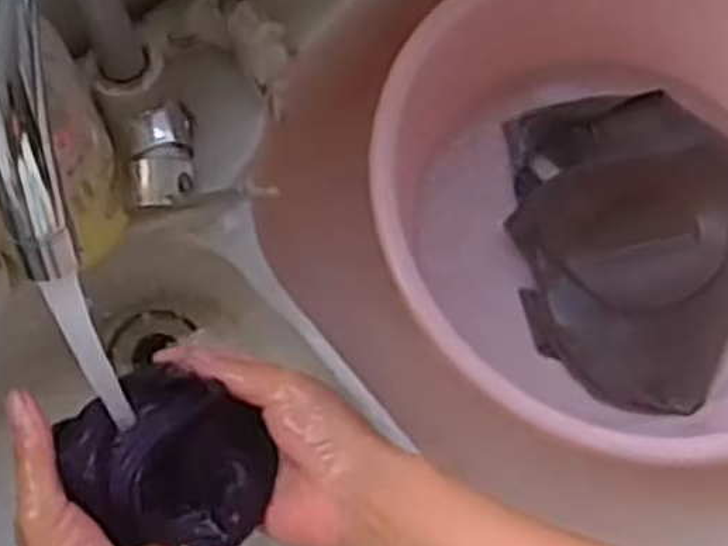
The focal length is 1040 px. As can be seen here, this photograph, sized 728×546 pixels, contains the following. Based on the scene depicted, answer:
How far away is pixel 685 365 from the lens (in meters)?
0.754

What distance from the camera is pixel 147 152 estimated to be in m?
0.576

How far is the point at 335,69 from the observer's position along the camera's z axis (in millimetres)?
722

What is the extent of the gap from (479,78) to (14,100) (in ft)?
1.530

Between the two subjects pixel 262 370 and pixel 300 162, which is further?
pixel 300 162

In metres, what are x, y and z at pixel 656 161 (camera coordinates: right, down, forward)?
(0.224, -0.086, 0.799)

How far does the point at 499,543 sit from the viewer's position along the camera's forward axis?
436mm

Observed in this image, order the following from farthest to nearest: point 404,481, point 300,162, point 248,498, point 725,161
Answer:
point 725,161 → point 300,162 → point 248,498 → point 404,481

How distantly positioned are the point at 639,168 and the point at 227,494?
44.7cm

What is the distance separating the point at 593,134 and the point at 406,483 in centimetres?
43.1

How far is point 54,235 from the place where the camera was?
1.177ft

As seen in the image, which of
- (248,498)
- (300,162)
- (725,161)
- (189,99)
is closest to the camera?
(248,498)

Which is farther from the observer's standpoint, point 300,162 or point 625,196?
point 625,196

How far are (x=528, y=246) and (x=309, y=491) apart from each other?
1.167 feet

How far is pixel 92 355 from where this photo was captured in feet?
1.374

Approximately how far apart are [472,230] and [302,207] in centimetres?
13.4

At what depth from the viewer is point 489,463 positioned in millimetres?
755

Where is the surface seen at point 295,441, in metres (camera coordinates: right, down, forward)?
(-0.033, 0.080, 0.495)

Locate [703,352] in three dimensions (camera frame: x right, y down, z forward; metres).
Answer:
(0.247, 0.058, 0.762)

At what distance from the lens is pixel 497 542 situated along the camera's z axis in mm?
437

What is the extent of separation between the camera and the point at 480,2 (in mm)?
708

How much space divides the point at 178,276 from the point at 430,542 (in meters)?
0.327

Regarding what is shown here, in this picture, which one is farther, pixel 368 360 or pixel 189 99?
pixel 368 360
